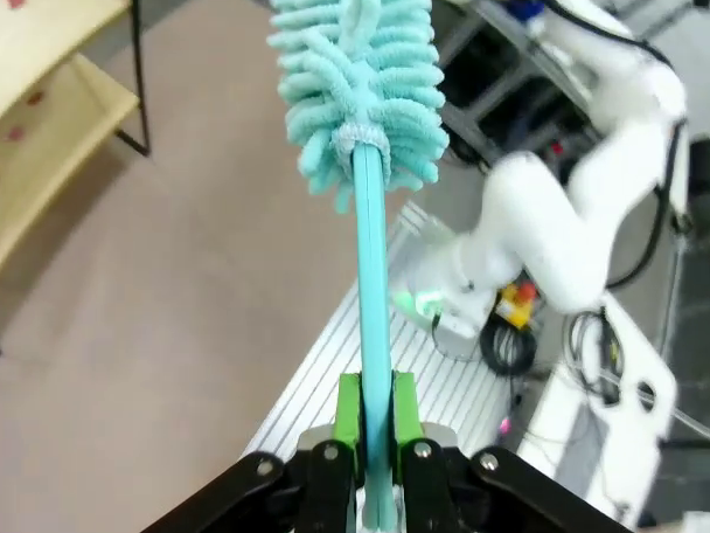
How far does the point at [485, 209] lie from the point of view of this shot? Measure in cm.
65.8 cm.
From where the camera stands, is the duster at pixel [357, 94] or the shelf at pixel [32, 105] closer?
The duster.
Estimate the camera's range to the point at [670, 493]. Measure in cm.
179.4 cm.
